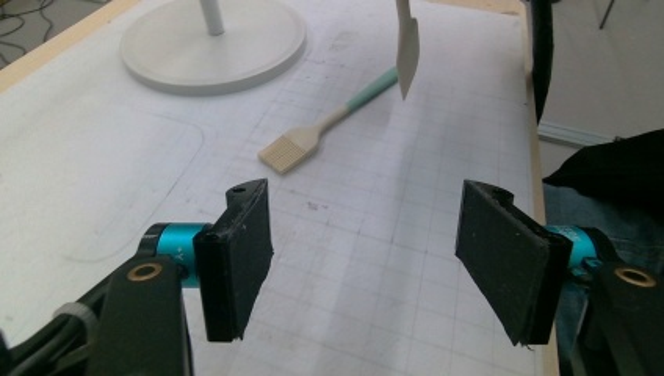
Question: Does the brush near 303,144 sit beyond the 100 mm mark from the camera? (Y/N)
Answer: Y

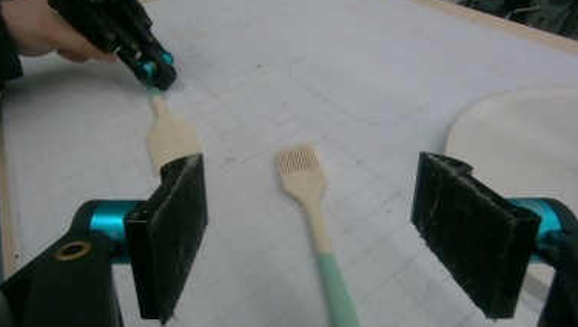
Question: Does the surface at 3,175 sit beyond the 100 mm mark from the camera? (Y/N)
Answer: Y

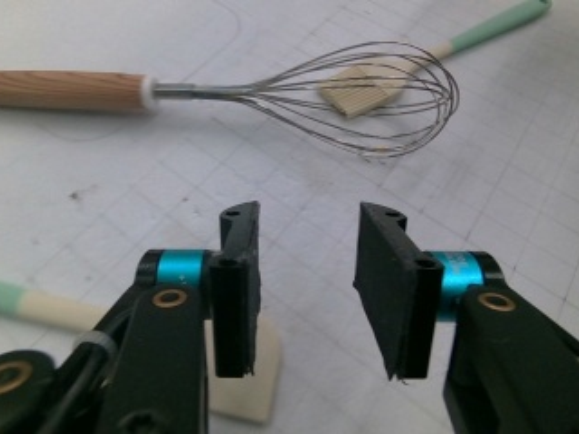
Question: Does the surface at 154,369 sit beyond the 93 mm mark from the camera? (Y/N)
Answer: N

